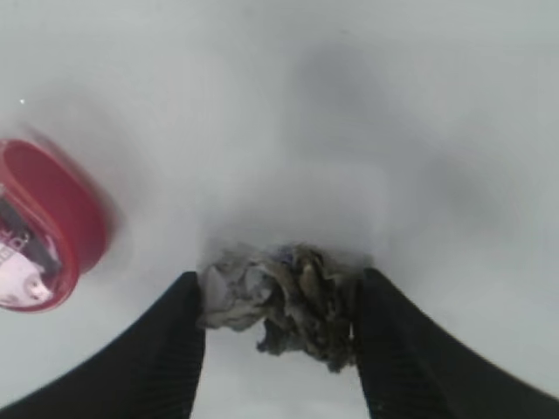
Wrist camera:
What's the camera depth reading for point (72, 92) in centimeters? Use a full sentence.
In this image, the depth of point (72, 92) is roughly 10.5 centimetres.
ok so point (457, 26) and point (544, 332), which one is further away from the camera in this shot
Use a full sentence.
Ranking point (457, 26) and point (544, 332) by depth, the farther comes out as point (544, 332).
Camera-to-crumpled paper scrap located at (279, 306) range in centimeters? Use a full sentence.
The crumpled paper scrap located at (279, 306) sits 11.1 centimetres from the camera.
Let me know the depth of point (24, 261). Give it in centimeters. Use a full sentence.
Looking through the camera, point (24, 261) is about 10.6 centimetres away.
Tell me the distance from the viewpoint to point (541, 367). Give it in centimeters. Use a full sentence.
The distance from the camera to point (541, 367) is 12.9 centimetres.
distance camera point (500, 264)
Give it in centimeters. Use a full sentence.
The range from the camera to point (500, 264) is 11.6 centimetres.
